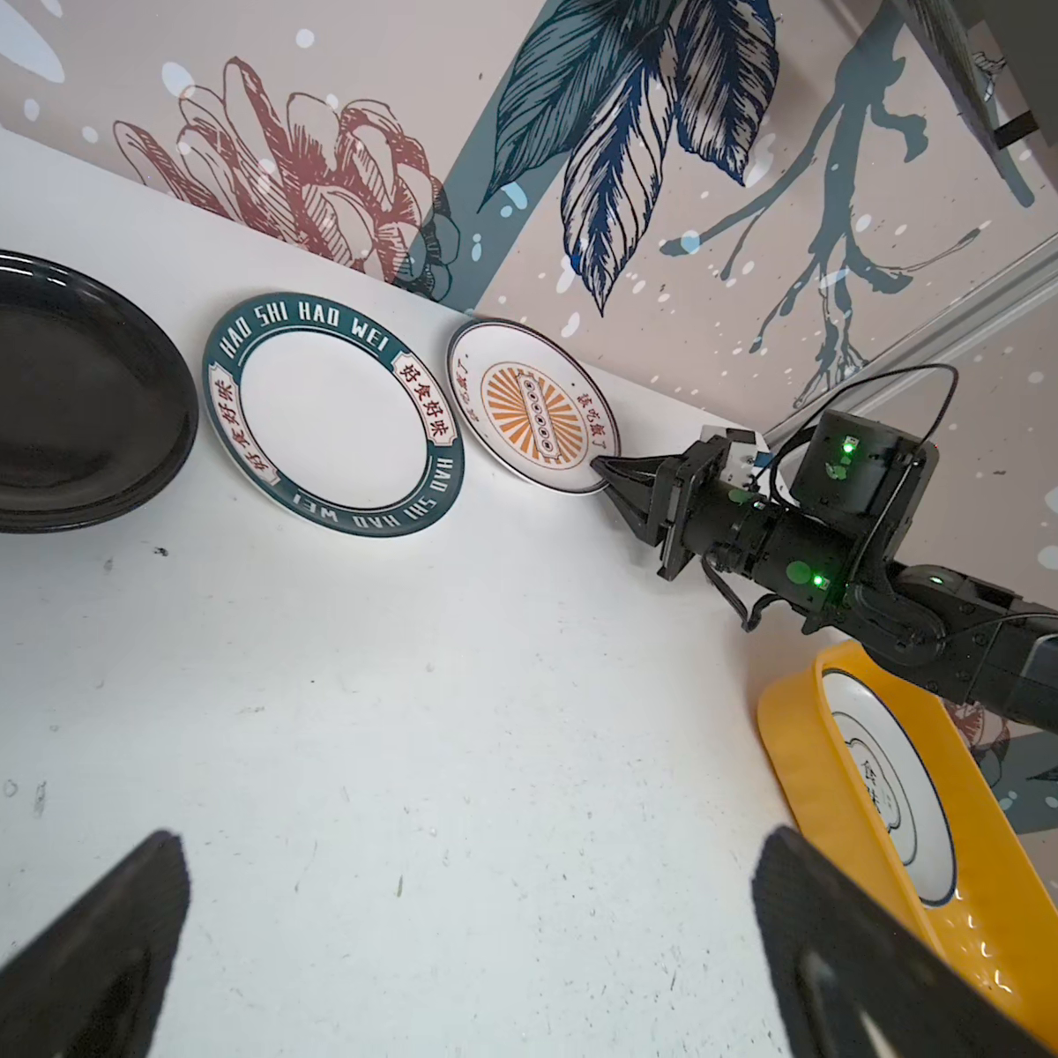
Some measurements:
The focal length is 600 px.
### Hey, quick question: would the green-lettered plate at <337, 413> be too wide for the gripper if the fingers open to 100 millimetres?
A: Yes
B: No
A: Yes

### To reach the mustard plastic bin at <1000, 915>, which vertical direction in the picture must the orange sunburst at <528, 404> travel?
A: down
B: up
A: down

### Tell me if the mustard plastic bin at <1000, 915> is up or down from the green-lettered plate at <337, 413> in this photo.
A: down
B: up
A: down

### If the robot picked up the orange sunburst at <528, 404>, which horizontal direction would it need to carry it to reach the green-lettered plate at <337, 413>?
A: left
B: right
A: left

### Quick one: in the image, is the orange sunburst at <528, 404> right of the mustard plastic bin at <1000, 915> or left of it?
A: right
B: left
B: left

